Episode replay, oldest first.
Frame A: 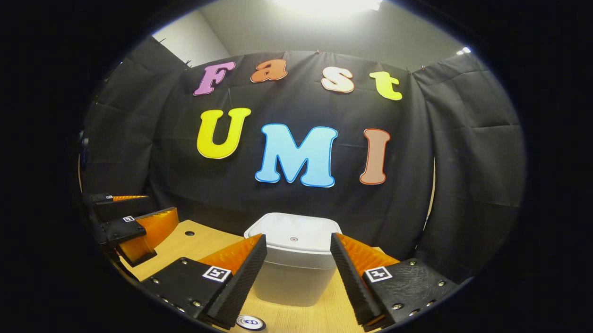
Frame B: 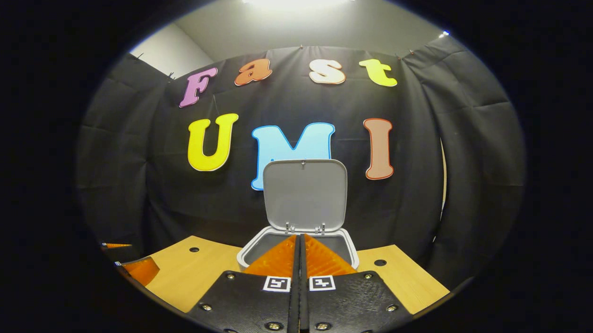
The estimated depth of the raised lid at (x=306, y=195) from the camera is 33.0 centimeters.
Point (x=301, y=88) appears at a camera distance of 60.9 centimeters.
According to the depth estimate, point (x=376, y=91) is 57.5 centimeters from the camera.
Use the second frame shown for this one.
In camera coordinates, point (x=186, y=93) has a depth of 64.8 centimeters.
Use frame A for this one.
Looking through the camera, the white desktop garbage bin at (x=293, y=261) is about 21.2 centimeters away.
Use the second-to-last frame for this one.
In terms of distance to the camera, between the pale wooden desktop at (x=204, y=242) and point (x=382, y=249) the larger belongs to point (x=382, y=249).
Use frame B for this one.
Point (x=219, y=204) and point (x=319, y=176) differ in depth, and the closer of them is point (x=319, y=176).
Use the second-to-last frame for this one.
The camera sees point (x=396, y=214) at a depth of 62.2 centimeters.
